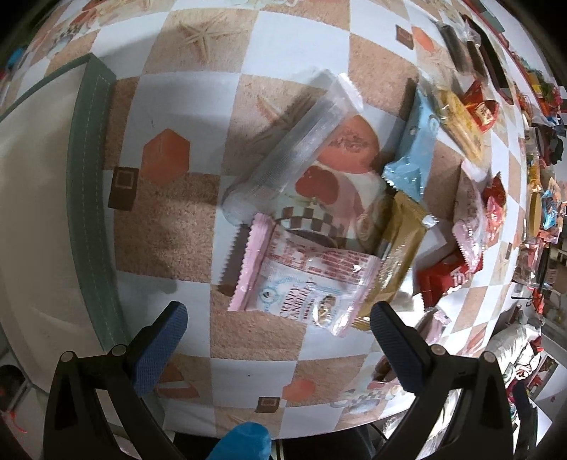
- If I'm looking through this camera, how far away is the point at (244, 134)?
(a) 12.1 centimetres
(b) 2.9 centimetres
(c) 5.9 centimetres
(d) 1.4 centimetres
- a
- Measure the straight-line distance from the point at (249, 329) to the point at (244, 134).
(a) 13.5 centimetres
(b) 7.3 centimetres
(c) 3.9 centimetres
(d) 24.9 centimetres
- a
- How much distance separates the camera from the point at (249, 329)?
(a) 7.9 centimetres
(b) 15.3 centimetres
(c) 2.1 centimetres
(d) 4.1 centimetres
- b
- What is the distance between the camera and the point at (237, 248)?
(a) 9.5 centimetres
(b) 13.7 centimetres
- b
